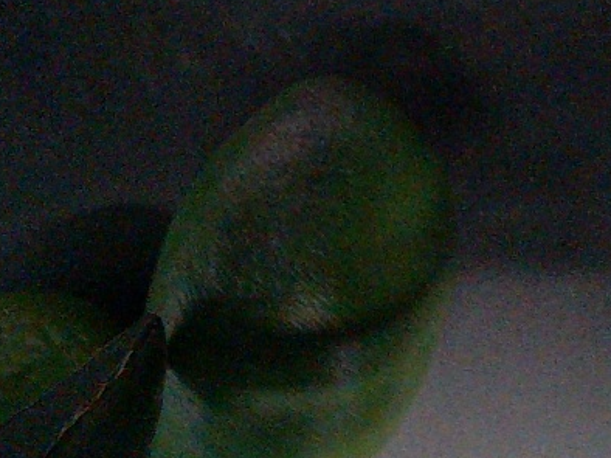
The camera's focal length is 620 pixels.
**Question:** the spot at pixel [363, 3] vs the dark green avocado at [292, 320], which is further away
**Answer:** The spot at pixel [363, 3].

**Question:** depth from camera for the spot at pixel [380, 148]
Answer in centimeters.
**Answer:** About 10.8 centimeters.

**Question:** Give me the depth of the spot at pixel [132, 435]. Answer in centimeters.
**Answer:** About 9.2 centimeters.

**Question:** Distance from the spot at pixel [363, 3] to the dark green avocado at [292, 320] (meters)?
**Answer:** About 0.092 meters.

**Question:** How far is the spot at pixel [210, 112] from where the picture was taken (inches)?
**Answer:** About 6.4 inches.

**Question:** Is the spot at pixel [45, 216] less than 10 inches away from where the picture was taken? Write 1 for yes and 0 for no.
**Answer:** 1

